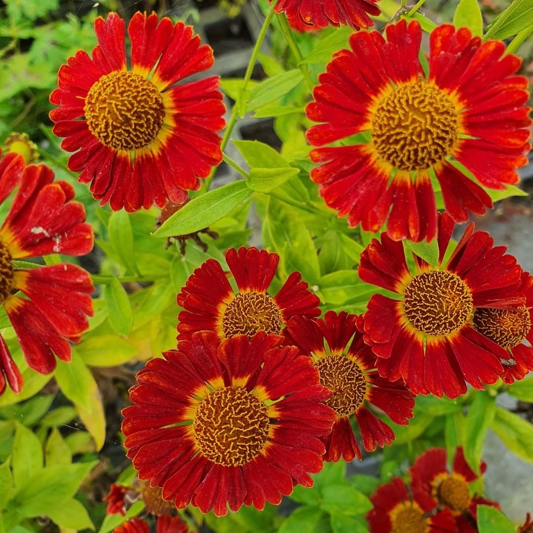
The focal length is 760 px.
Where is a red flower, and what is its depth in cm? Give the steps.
Location: (227, 422)
Endpoints: (125, 434), (330, 410)
Size in the image = sqrt((330 - 125)^2 + (434 - 410)^2) = 206 px
Actual size ≈ 4.9 cm
Distance from the camera = focal length * actual size / size in the image = 760 * 4.9 / 206 = 18.1 cm
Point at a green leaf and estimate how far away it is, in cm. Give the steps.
Location: (205, 209)
Endpoints: (154, 236), (247, 187)
Size in the image = sqrt((247 - 154)^2 + (236 - 187)^2) = 105 px
Actual size ≈ 2.7 cm
Distance from the camera = focal length * actual size / size in the image = 760 * 2.7 / 105 = 19.5 cm
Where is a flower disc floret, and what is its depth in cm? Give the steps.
Location: (414, 126)
Endpoints: (387, 161), (441, 91)
Size in the image = sqrt((441 - 387)^2 + (161 - 91)^2) = 88 px
Actual size ≈ 2.0 cm
Distance from the camera = focal length * actual size / size in the image = 760 * 2.0 / 88 = 17.3 cm
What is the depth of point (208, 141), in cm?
18.2
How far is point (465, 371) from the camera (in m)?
0.19
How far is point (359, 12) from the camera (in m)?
0.18
